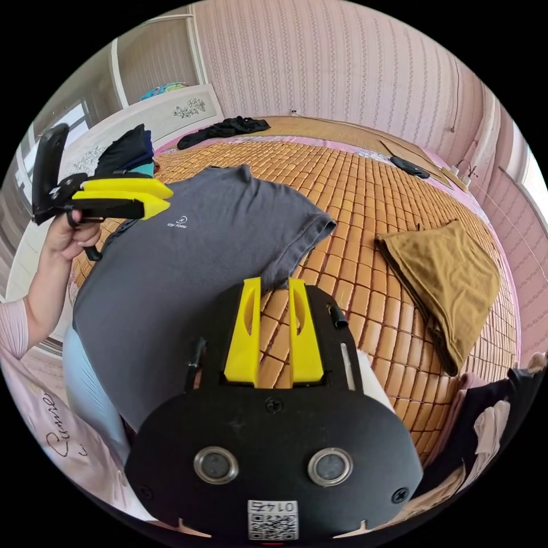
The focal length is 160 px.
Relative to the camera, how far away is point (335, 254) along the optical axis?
0.687ft

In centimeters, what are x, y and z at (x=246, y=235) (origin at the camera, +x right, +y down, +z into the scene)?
(-4.3, -6.8, 23.5)

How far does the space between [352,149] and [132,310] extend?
30.66 inches

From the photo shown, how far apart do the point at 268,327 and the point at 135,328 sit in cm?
19.5

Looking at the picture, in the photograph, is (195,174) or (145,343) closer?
(145,343)

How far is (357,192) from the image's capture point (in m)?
0.283

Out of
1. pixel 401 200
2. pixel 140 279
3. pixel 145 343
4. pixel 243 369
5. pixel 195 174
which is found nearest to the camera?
pixel 243 369

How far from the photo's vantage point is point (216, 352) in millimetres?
66

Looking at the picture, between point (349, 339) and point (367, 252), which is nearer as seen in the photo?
point (349, 339)

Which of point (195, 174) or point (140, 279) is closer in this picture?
point (140, 279)

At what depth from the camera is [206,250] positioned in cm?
22.8

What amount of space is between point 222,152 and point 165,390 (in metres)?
0.701

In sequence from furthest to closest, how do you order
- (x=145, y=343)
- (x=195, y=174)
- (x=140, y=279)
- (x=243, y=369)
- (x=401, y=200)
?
(x=195, y=174) > (x=401, y=200) > (x=140, y=279) > (x=145, y=343) > (x=243, y=369)

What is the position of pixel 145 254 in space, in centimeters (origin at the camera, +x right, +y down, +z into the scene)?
(-24.0, -4.9, 23.9)

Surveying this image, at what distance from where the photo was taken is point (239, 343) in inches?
2.76

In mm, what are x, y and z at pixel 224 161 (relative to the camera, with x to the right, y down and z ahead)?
(-163, -377, 415)

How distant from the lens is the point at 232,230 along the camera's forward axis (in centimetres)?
24.6

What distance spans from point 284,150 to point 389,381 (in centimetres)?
60.5

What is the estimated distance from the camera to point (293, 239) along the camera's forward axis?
219mm

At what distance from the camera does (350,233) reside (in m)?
0.227

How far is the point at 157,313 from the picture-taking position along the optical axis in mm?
181

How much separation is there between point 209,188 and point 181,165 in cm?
32.7

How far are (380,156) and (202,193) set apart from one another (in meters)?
0.639
